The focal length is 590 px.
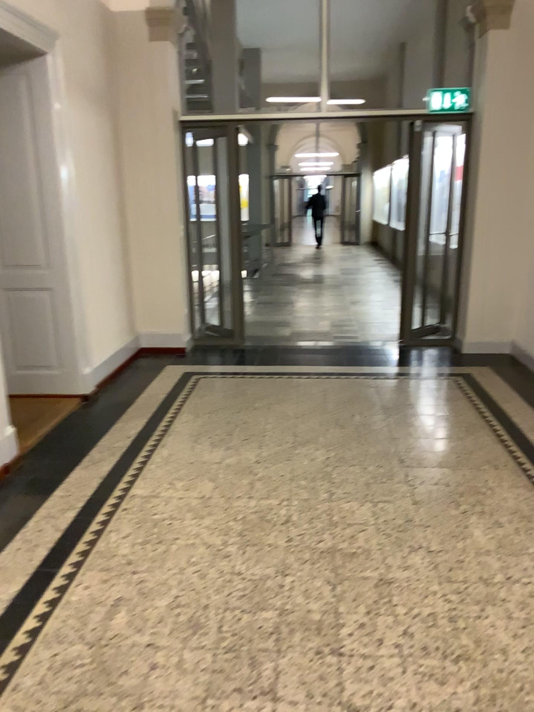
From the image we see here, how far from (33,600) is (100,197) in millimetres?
3559

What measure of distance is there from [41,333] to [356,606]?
10.1 feet

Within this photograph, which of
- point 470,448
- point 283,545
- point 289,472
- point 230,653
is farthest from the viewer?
point 470,448

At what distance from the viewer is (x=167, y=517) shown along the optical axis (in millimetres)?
2770

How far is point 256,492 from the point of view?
9.81 feet

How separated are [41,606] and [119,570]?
0.32 metres

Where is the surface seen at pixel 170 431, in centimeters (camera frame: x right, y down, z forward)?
(-63, 50, 380)

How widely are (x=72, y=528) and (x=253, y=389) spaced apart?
2131 mm

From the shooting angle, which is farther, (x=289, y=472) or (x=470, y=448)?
(x=470, y=448)

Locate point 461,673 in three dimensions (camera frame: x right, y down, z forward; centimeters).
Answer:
(61, 100, 185)

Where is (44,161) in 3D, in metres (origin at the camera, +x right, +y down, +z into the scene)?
(-1.49, -1.29, 3.94)

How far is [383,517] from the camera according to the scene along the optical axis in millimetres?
2738

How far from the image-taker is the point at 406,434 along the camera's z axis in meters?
3.71

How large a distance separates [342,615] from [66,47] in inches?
159

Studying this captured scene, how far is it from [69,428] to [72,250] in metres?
1.26

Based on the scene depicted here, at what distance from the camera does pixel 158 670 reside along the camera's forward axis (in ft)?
6.17

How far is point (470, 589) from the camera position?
2230 millimetres

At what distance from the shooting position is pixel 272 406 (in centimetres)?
422

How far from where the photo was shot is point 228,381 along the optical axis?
15.8 ft

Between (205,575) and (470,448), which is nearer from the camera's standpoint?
(205,575)

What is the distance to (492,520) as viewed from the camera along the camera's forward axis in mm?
2705

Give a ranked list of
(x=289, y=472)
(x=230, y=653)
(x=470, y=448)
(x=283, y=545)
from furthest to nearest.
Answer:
(x=470, y=448) → (x=289, y=472) → (x=283, y=545) → (x=230, y=653)
